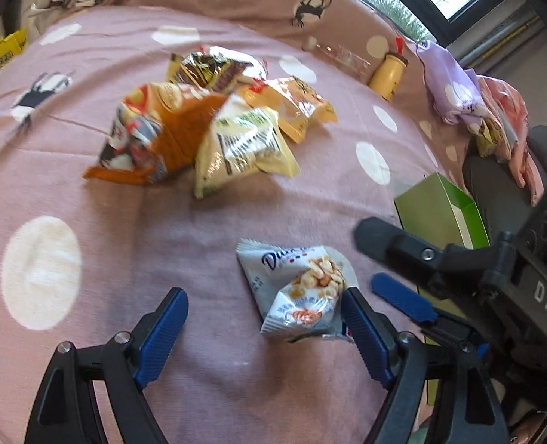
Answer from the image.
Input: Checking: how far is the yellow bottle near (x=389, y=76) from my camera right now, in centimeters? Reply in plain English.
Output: From the lens, the yellow bottle near (x=389, y=76) is about 42.9 centimetres away.
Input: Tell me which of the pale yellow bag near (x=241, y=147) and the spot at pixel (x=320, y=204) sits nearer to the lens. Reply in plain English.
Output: Depth-wise, of the pale yellow bag near (x=241, y=147) and the spot at pixel (x=320, y=204), the nearer is the pale yellow bag near (x=241, y=147).
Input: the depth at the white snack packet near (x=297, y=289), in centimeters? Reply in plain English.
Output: The estimated depth of the white snack packet near (x=297, y=289) from the camera is 11.2 centimetres.
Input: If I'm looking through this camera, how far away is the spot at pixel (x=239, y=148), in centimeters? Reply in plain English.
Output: The distance from the camera to the spot at pixel (x=239, y=148) is 14.9 centimetres.
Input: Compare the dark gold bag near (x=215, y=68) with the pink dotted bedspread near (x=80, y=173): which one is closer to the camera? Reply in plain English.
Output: From the camera's viewpoint, the closer of the dark gold bag near (x=215, y=68) and the pink dotted bedspread near (x=80, y=173) is the pink dotted bedspread.
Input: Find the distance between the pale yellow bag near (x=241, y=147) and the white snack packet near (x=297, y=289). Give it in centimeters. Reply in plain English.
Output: The 3D distance between the pale yellow bag near (x=241, y=147) and the white snack packet near (x=297, y=289) comes to 9.9 centimetres.
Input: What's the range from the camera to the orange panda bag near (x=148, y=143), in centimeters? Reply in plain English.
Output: The orange panda bag near (x=148, y=143) lies at roughly 8.9 centimetres from the camera.
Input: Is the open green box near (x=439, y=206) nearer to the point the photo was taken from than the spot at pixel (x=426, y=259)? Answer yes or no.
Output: No
